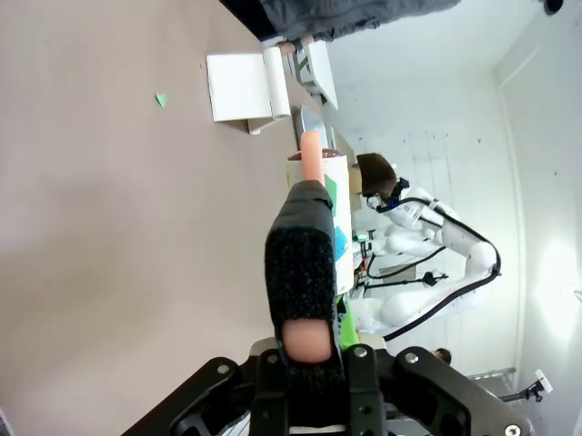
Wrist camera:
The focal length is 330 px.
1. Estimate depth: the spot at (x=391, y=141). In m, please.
Roughly 4.12 m.
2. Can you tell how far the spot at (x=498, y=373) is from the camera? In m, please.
Roughly 3.72 m.
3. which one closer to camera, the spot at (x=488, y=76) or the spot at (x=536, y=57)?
The spot at (x=536, y=57).
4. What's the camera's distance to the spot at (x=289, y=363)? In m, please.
Roughly 0.10 m.
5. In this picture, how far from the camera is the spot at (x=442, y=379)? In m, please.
Roughly 0.09 m.
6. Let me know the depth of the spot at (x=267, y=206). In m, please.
Roughly 0.59 m.
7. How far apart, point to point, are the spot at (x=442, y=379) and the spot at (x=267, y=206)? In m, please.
Roughly 0.52 m.
